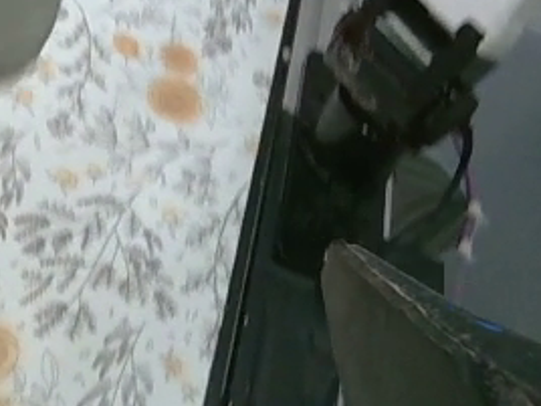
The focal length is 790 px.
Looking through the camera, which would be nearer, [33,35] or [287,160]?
[33,35]

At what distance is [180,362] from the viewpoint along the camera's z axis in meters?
0.43

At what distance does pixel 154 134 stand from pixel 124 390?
0.18 m

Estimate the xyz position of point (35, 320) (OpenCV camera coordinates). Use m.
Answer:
(-0.125, 0.063, 0.412)

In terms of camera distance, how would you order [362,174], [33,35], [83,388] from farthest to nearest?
[362,174] > [83,388] > [33,35]

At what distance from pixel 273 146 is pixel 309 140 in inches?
0.98

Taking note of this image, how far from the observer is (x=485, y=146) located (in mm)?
643

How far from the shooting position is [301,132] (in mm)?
559

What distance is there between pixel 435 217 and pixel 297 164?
0.10 meters

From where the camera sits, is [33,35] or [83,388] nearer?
[33,35]

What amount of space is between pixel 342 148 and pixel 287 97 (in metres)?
0.08

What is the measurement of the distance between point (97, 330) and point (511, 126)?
0.40m

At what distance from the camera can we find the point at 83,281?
0.44 m

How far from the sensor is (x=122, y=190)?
481 millimetres

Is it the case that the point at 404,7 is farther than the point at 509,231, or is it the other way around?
the point at 509,231

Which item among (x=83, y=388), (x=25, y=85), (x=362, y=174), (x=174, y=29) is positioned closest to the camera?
(x=83, y=388)

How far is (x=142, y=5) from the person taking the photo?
58.1 centimetres

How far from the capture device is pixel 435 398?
101 millimetres

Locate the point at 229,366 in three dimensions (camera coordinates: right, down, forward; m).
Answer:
(-0.024, 0.090, 0.446)

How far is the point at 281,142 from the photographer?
21.89 inches

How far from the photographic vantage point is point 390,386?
0.12m

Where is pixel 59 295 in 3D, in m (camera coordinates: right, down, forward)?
(-0.116, 0.051, 0.425)

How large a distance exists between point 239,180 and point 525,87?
0.31m
